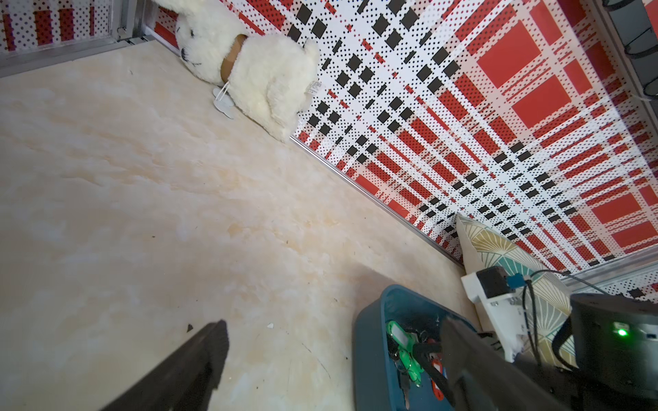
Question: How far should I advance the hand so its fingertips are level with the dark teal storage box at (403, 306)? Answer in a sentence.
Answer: Along the tool axis, the dark teal storage box sits beyond the tool tip by 17.3 cm.

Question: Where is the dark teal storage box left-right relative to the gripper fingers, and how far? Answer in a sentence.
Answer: The lateral move that lines the hand up with the dark teal storage box is 10.3 cm to the right.

